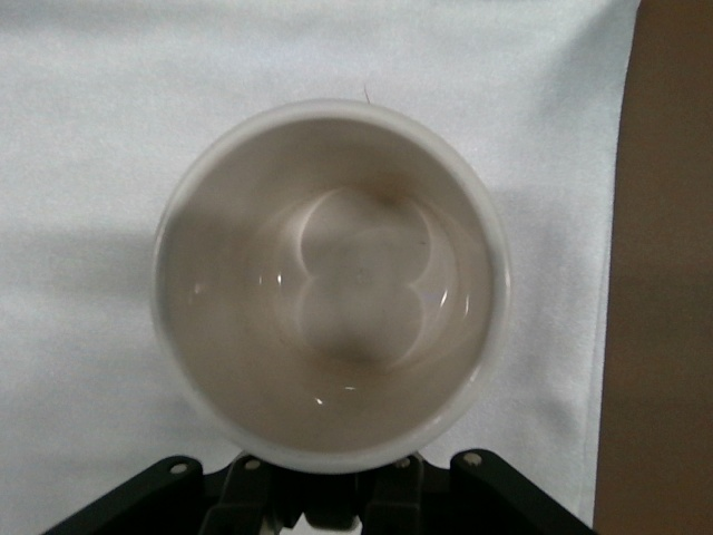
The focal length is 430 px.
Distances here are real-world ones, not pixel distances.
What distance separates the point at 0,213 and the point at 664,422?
331mm

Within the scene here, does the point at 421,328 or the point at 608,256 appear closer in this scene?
the point at 421,328

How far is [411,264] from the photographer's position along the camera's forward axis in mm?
176

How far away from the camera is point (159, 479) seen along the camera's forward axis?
0.101 meters

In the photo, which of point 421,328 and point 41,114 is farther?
point 41,114

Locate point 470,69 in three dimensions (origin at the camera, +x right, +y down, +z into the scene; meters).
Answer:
(0.052, -0.092, 0.198)

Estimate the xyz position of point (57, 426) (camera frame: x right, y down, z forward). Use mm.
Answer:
(-142, 74, 202)

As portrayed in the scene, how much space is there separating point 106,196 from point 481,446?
211 mm

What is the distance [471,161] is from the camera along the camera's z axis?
0.198 meters

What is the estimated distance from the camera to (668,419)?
201 millimetres

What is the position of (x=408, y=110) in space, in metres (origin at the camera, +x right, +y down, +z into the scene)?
(0.023, -0.073, 0.199)

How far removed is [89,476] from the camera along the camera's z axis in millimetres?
200

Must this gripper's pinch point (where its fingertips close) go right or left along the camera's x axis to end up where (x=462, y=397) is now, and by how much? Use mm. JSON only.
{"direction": "right", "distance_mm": 37}

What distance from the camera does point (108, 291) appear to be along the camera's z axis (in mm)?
203

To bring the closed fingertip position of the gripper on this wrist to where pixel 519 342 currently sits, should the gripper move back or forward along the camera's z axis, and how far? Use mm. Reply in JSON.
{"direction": "forward", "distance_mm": 33}

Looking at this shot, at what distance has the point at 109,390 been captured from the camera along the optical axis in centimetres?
20.2

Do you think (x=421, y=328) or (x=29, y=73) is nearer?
(x=421, y=328)

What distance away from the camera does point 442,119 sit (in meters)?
0.199

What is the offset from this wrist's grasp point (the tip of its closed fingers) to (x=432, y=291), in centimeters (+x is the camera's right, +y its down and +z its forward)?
(4.1, -5.1, 1.1)

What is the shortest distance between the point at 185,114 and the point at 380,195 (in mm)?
105

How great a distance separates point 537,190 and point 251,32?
0.152m

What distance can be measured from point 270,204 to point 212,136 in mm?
75

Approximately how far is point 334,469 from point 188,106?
176mm

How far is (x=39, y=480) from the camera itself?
0.200 metres

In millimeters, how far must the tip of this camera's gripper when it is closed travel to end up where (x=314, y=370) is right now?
22
